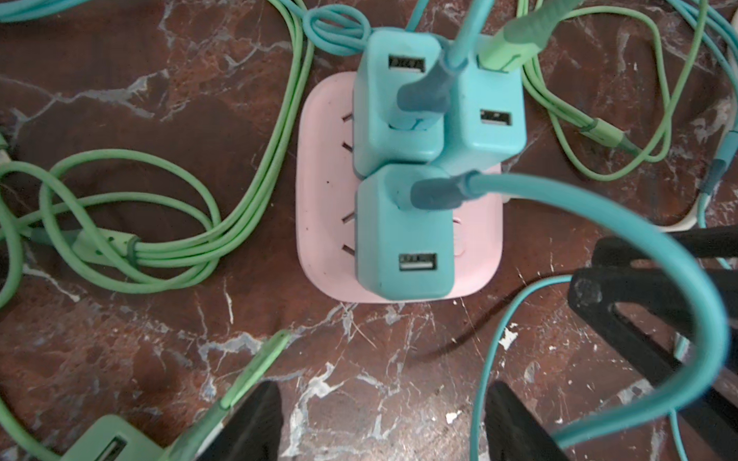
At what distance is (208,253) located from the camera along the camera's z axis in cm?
15.8

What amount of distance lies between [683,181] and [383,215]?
25.0 cm

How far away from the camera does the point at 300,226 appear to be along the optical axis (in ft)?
0.49

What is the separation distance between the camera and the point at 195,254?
0.16m

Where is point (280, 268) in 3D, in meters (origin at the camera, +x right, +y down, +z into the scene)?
(-0.043, 0.017, 0.175)

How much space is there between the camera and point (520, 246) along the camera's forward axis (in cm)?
20.3

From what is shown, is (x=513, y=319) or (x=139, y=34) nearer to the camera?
(x=139, y=34)

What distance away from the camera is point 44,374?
0.15 metres

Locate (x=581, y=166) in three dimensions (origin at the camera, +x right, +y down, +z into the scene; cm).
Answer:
(13.2, -3.7, 21.0)

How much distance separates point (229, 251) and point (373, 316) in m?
0.08

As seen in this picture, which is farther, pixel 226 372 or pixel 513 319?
pixel 513 319

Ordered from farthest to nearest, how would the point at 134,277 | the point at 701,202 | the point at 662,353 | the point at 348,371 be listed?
the point at 701,202
the point at 348,371
the point at 134,277
the point at 662,353

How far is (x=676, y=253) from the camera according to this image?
0.193ft

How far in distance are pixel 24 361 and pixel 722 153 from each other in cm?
38.7

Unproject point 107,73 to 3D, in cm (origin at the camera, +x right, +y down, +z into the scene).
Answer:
(-12.0, -6.8, 16.1)

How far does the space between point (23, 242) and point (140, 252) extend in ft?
0.16

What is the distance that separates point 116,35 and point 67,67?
25 mm

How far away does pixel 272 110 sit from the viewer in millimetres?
176

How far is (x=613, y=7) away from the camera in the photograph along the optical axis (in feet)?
0.73

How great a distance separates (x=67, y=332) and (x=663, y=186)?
34.3 cm

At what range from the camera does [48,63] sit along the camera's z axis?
0.16 metres

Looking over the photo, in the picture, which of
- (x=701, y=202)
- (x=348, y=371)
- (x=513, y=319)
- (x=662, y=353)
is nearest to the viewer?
(x=662, y=353)
